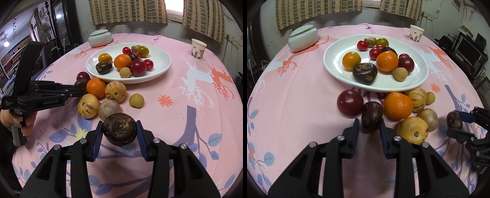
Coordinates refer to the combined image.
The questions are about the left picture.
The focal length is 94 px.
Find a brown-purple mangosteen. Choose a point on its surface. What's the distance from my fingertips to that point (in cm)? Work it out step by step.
Where the fingertips would meet: pixel (121, 125), depth ≈ 12.9 cm
Brown-purple mangosteen: pixel (120, 131), depth ≈ 10.0 cm
Forward = object depth − fingertip depth = 10.0 − 12.9 = -2.9 cm
Right of the fingertips ≈ -0.1 cm
Down from the fingertips ≈ -0.1 cm
Total distance = √(forward² + right² + down²) = √((-2.9)² + (-0.1)² + (-0.1)²) = 2.9 cm
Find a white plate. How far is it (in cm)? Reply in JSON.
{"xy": [161, 61], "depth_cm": 25.6}
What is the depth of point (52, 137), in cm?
14.9
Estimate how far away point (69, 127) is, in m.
0.16
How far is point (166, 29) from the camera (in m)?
0.68
